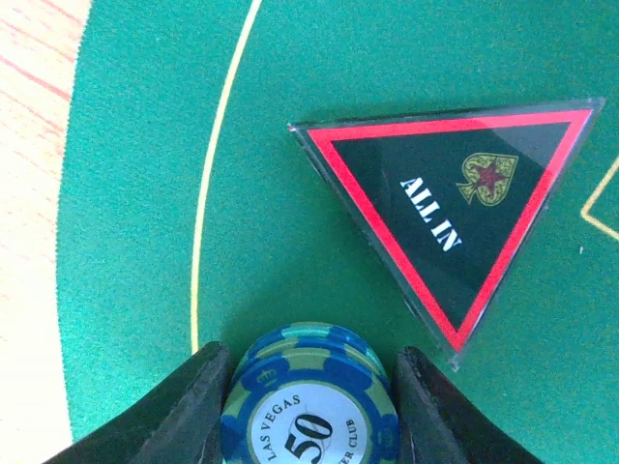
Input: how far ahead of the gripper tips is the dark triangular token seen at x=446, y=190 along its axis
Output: About 0.8 centimetres.
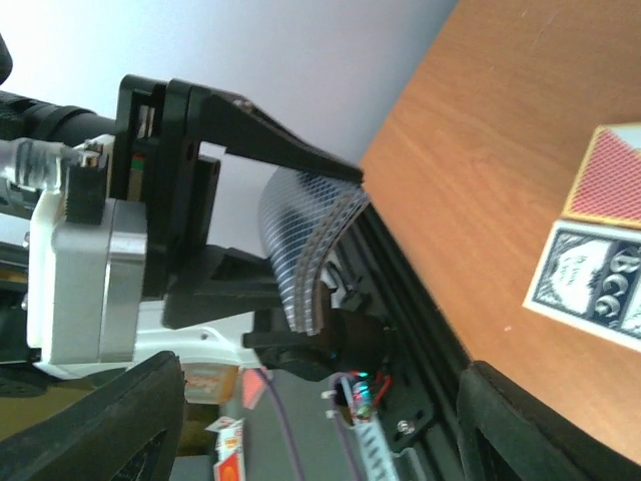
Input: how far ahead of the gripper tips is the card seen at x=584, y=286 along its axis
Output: About 13.6 centimetres.
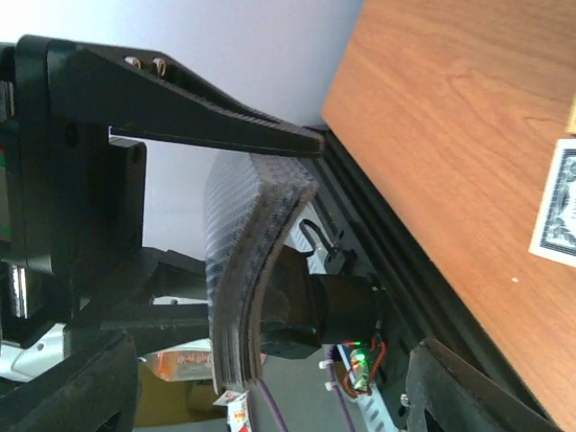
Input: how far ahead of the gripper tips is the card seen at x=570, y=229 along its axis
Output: About 11.4 centimetres.
